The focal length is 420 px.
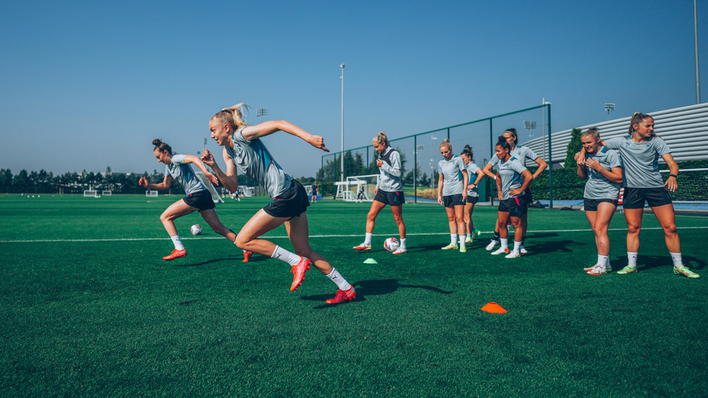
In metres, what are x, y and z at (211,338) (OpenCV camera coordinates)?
(-1.05, 1.02, 3.09)

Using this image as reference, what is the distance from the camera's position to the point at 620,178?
17.4 feet

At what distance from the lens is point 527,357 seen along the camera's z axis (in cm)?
275

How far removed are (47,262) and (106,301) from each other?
2886mm

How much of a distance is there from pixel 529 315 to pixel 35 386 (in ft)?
11.6

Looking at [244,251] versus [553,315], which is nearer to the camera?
[553,315]

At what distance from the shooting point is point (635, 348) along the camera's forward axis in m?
2.89

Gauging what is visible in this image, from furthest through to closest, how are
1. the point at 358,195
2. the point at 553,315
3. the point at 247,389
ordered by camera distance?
the point at 358,195
the point at 553,315
the point at 247,389

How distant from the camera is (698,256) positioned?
21.4 ft

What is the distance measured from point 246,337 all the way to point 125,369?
0.81m

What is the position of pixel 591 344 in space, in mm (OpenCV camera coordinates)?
(1680, 1031, 2979)

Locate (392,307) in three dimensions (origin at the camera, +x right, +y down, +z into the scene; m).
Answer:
(0.36, 1.01, 3.90)

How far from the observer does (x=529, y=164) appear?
25.3 m

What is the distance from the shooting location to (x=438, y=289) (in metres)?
4.59

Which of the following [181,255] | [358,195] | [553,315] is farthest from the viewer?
[358,195]

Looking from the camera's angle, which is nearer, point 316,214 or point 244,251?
point 244,251

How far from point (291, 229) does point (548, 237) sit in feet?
23.3

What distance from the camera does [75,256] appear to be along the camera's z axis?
6.58 m

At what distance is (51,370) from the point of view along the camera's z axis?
2.52 metres

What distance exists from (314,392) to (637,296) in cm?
367

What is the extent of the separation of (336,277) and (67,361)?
217 cm

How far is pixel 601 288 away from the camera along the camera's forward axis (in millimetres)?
4645

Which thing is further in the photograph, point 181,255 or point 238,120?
point 181,255
